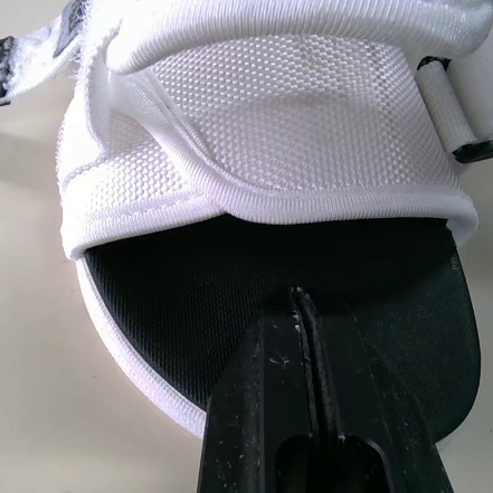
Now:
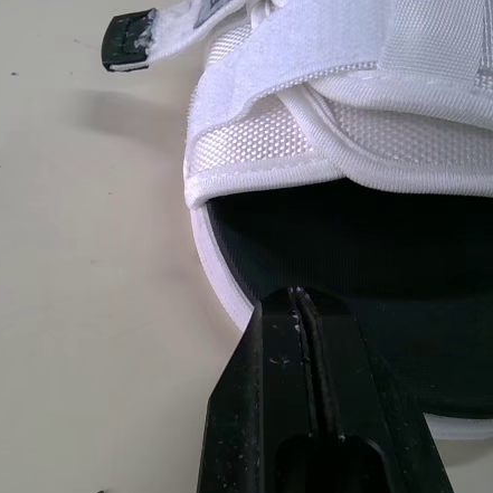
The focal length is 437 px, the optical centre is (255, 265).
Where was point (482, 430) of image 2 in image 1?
hidden
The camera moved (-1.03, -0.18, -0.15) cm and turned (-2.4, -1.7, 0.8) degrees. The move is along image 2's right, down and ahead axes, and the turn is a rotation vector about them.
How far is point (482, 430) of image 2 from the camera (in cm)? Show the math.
Match in image 1: hidden, so can't triangulate
Depth by eye ≈ 9.7 cm
